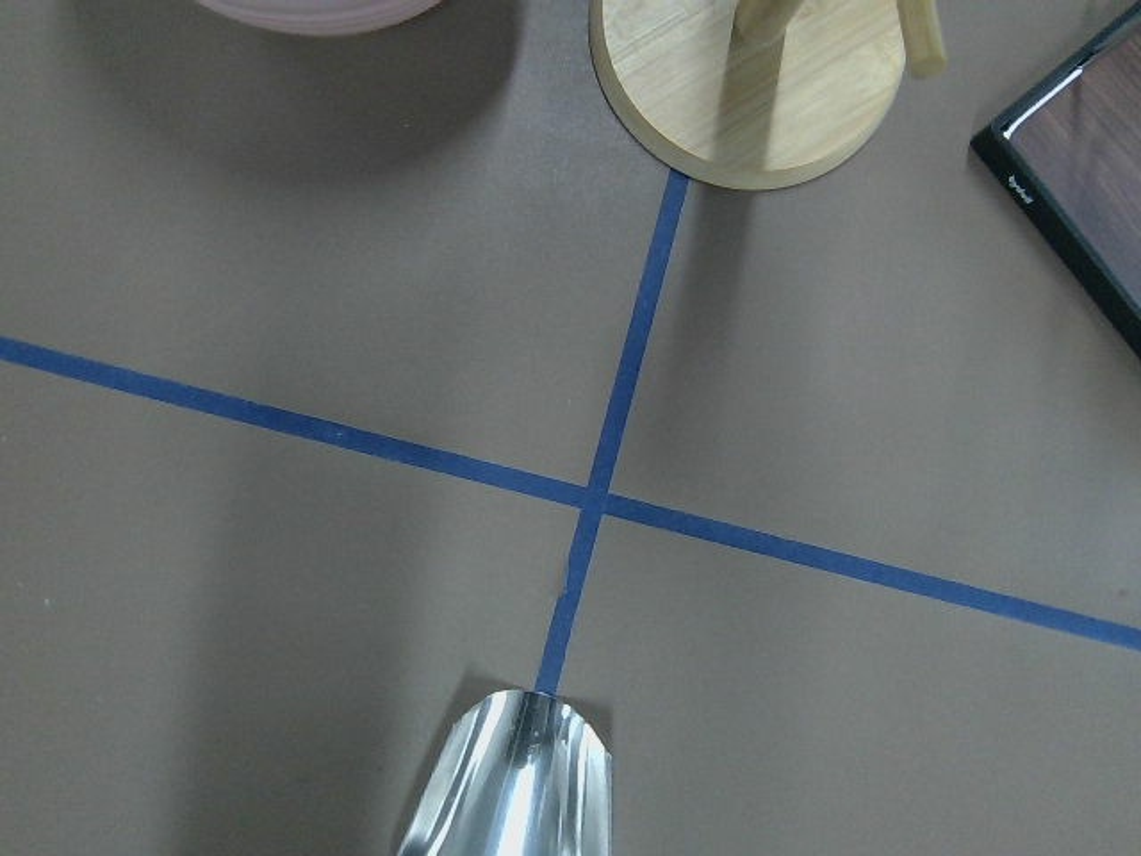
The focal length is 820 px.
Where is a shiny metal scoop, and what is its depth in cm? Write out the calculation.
Position in the image: (521, 776)
Endpoints: (434, 773), (610, 773)
Apparent size = 610 - 434 = 176 px
True size ~ 7.6 cm
Depth = focal length * true size / apparent size = 820 * 7.6 / 176 = 35.4 cm
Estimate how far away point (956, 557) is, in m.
0.39
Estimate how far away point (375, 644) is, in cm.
36.6
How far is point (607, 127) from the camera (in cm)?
38.4
